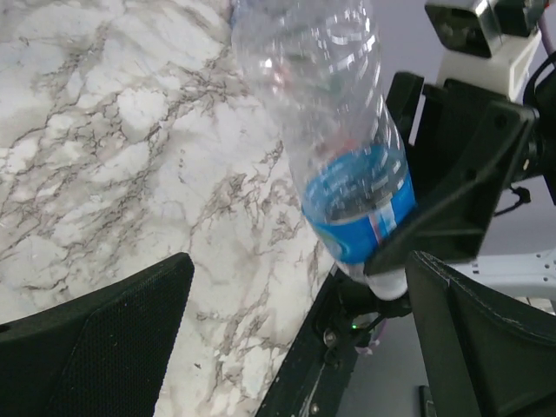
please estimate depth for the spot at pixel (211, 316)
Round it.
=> about 40 centimetres
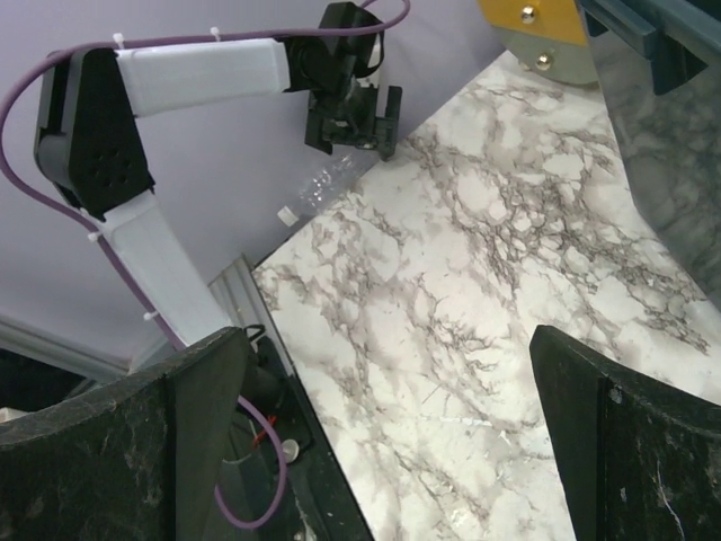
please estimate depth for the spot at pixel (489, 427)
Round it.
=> about 50 centimetres
